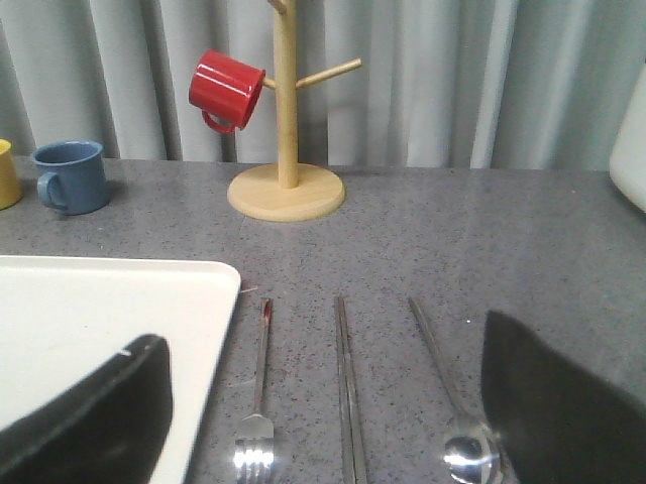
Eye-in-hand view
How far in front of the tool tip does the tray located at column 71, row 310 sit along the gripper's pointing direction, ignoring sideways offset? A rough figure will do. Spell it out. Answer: two hundred eighty-four millimetres
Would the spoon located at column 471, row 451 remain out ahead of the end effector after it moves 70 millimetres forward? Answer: yes
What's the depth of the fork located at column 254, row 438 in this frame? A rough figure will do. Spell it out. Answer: three hundred twenty-nine millimetres
